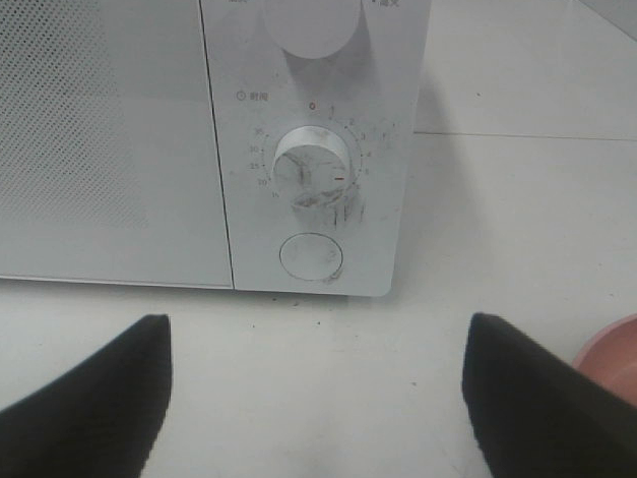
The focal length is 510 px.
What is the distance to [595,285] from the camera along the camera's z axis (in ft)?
1.131

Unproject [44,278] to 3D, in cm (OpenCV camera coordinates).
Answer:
(-16.6, 2.3, 31.1)

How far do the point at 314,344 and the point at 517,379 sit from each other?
0.209 m

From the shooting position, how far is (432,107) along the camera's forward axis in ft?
1.833

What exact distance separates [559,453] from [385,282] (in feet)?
0.705

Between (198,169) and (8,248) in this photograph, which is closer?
(198,169)

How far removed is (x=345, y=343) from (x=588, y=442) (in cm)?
23.0

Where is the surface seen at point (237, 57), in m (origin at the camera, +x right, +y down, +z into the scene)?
(-0.035, -0.079, 0.218)

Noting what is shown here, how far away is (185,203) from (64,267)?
94mm

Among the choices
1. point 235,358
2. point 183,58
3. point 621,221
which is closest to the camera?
point 183,58

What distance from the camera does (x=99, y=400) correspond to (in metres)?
0.084

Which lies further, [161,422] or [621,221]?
[621,221]

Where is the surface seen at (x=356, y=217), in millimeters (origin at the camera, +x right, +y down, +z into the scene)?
(20, -12, 267)

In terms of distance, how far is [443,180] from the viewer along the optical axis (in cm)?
44.4

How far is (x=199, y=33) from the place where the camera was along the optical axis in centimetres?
21.2

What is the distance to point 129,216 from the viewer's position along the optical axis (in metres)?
0.277

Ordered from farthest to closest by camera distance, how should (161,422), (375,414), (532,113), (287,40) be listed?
(532,113)
(375,414)
(287,40)
(161,422)

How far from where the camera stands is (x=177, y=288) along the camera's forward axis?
1.090 ft

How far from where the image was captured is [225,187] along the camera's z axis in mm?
261

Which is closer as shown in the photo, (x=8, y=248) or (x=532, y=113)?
(x=8, y=248)

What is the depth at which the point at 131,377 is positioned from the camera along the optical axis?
0.316ft

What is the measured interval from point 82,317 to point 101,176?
0.098m
